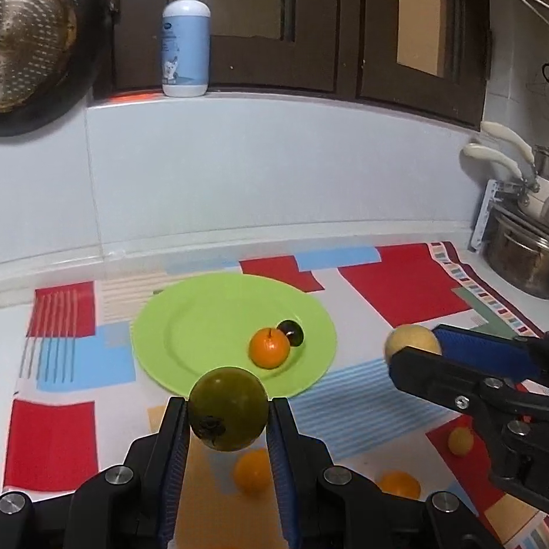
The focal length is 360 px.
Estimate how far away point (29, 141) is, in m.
0.349
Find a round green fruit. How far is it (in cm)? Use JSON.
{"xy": [227, 414], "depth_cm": 10.4}
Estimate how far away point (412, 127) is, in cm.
46.8
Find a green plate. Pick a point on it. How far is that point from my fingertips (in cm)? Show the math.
Where the fingertips would meet: at (226, 410), depth ≈ 13.1 cm
Green plate: at (185, 340), depth ≈ 38.9 cm
Ahead = object depth - fingertip depth = 38.9 - 13.1 = 25.8 cm
Right of the fingertips ≈ -4.5 cm
Down from the fingertips ≈ -0.9 cm
Distance = sqrt(ahead^2 + right^2 + down^2) = sqrt(25.8^2 + (-4.5)^2 + (-0.9)^2) = 26.2 cm
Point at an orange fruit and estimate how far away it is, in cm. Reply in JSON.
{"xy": [267, 347], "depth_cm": 34.4}
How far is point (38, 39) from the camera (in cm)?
24.9
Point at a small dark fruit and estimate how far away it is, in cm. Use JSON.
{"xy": [293, 332], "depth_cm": 37.3}
